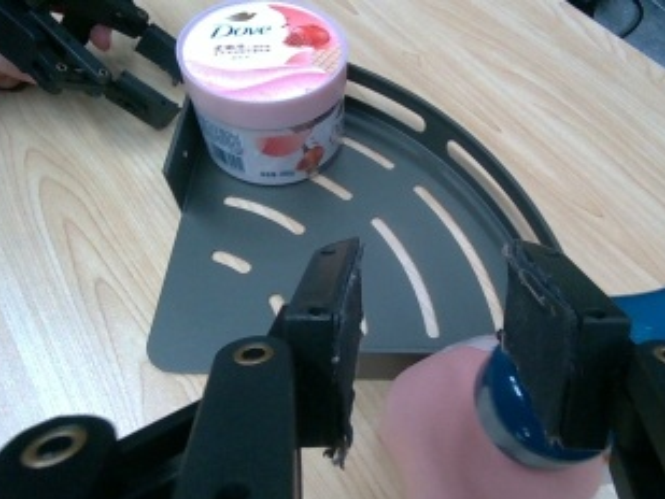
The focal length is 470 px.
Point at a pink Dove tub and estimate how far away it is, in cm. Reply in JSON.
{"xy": [261, 89], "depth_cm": 25.0}
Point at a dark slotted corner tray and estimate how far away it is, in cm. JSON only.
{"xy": [259, 312], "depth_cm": 25.9}
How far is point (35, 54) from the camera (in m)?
0.255
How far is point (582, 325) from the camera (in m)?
0.074
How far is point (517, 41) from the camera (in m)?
0.420
